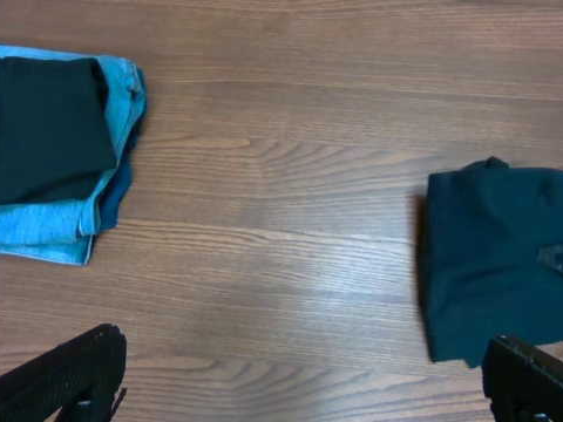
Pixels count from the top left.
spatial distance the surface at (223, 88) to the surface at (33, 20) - 12.2 inches
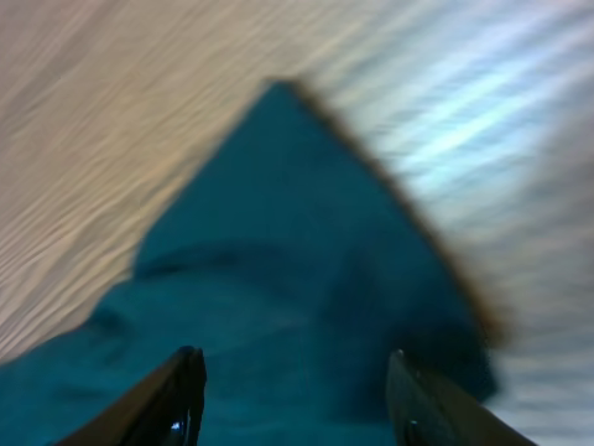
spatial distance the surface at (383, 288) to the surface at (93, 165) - 7.0 inches
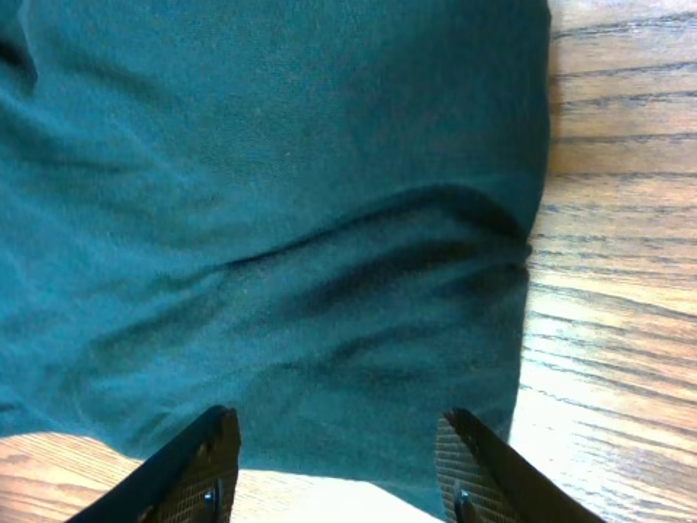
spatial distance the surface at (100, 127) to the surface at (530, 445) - 6.9 inches
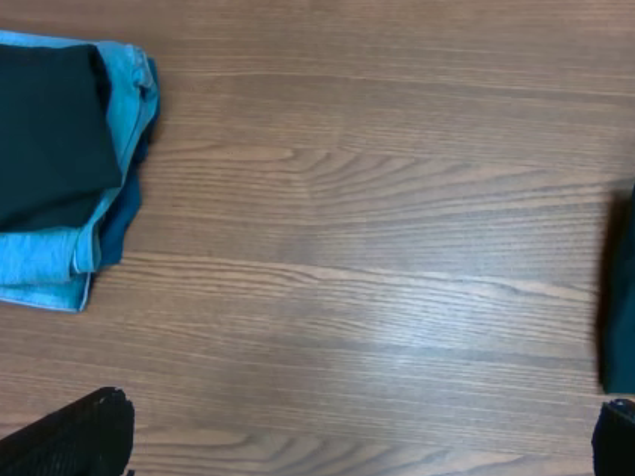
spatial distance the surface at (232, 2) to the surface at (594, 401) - 22.6 inches
